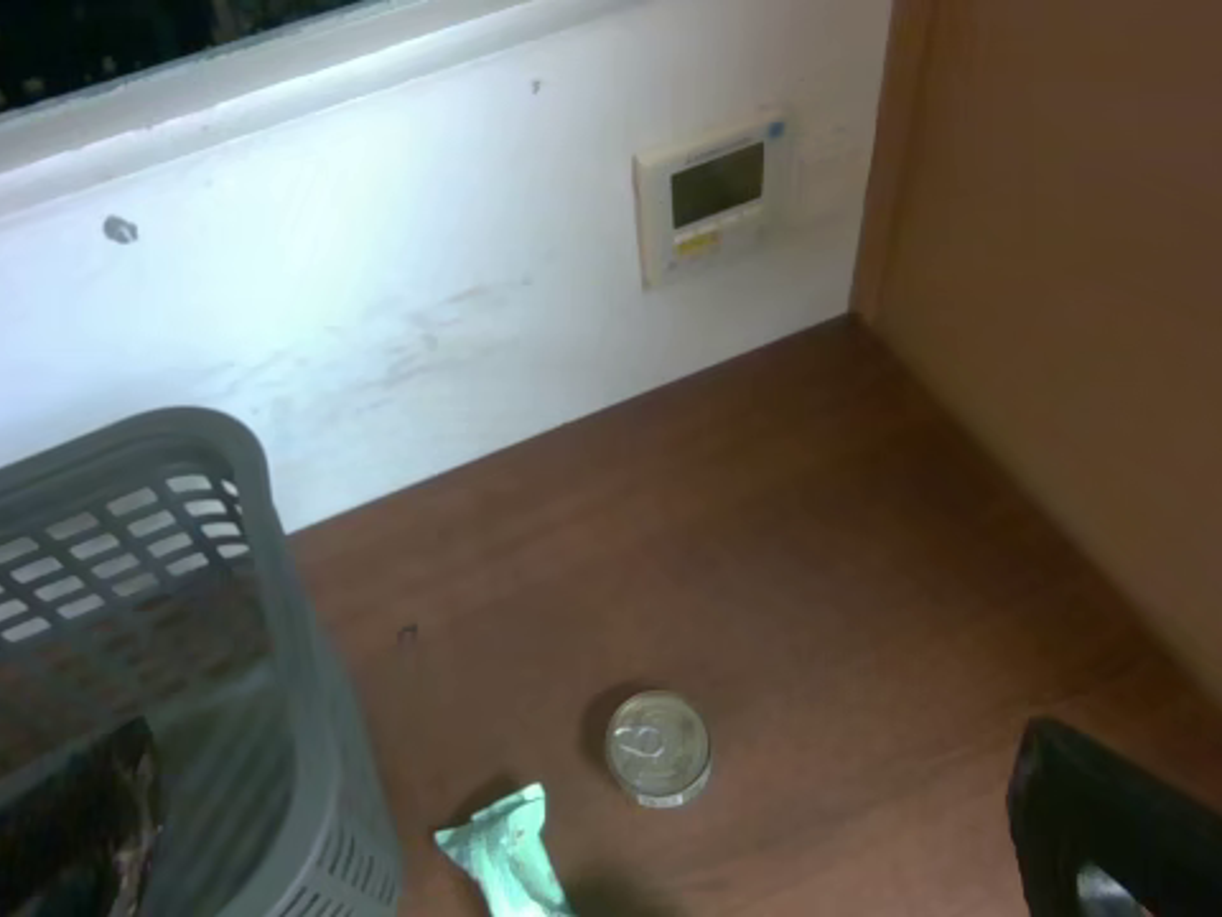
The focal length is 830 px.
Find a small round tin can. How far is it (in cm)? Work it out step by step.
Position in the image: (660, 752)
Opposite edges: (659, 691), (659, 806)
Size in the image = 806 - 691 = 115 px
True size: about 7.7 cm
Distance from the camera = focal length * true size / size in the image = 830 * 7.7 / 115 = 55.6 cm
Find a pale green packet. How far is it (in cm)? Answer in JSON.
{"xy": [495, 844], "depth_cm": 53.5}
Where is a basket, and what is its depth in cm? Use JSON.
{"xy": [77, 602], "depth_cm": 53.7}
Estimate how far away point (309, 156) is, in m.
0.517
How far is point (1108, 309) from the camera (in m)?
0.564
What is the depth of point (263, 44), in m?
0.477
